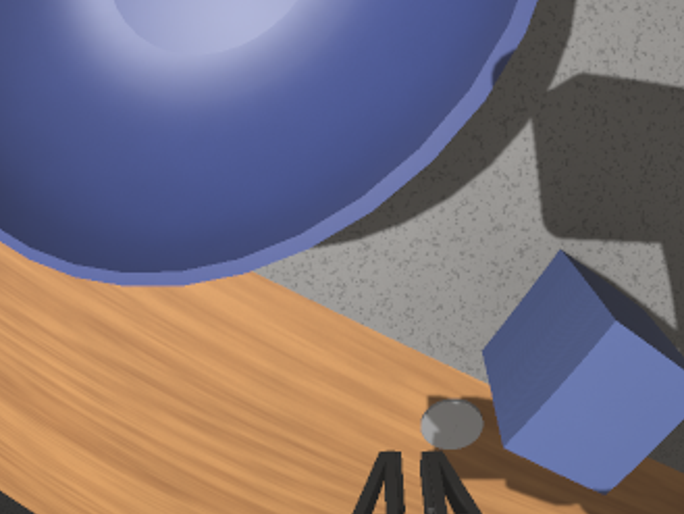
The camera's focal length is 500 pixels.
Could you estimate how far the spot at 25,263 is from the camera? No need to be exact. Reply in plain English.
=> It's roughly 157 mm from the lens.
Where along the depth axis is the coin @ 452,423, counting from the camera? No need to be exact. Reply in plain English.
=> About 156 mm from the camera.
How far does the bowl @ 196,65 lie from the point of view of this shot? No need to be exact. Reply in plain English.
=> 123 mm.
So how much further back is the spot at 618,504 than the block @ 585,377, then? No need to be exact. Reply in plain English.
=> By about 67 mm.
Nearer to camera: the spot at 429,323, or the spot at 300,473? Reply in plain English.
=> Should be the spot at 429,323.
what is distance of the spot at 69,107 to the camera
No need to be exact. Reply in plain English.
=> 121 mm or so.
